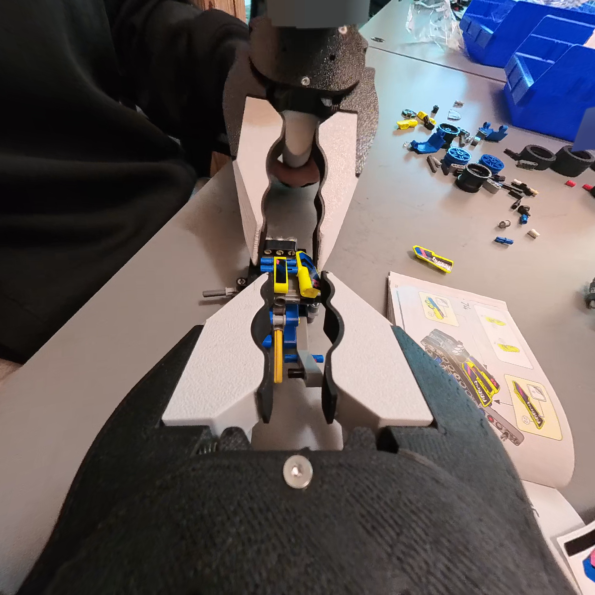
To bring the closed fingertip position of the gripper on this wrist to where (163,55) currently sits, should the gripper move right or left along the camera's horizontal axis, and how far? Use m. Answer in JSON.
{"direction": "left", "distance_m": 0.137}

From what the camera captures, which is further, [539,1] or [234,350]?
[539,1]

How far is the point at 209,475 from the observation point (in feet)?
0.16

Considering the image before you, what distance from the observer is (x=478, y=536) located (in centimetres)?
4.2

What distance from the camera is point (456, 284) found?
0.23 m

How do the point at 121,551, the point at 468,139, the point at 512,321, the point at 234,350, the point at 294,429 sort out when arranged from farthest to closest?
the point at 468,139 → the point at 512,321 → the point at 294,429 → the point at 234,350 → the point at 121,551

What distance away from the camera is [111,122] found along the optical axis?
218 mm

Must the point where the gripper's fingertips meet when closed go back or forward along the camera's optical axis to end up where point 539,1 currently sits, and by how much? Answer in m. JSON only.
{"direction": "forward", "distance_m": 0.393}

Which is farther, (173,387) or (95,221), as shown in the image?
(95,221)

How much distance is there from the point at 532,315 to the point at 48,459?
1.151ft

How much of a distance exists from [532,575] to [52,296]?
10.37 inches

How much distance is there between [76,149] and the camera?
0.666ft

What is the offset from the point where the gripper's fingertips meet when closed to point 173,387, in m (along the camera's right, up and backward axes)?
(-0.035, -0.040, 0.082)

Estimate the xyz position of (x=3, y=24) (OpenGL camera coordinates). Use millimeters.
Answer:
(-176, 163, -149)

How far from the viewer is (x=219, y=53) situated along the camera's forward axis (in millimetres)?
244

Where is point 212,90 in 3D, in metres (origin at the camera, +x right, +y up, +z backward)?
(-0.090, 0.218, -0.263)

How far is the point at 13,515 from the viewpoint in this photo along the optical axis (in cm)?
11.7

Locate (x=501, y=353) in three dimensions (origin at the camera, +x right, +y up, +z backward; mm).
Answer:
(145, -40, -178)

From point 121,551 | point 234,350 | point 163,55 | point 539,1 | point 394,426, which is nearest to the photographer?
point 121,551

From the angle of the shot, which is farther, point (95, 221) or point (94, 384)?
point (95, 221)

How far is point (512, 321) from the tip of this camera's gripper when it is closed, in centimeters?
18.9

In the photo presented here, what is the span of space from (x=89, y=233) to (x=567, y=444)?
0.36 metres

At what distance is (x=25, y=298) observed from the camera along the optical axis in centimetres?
17.5

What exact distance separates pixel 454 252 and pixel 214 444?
267mm

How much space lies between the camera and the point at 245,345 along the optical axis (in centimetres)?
8.4

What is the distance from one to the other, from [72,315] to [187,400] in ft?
0.61

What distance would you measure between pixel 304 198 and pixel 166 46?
8.04 inches
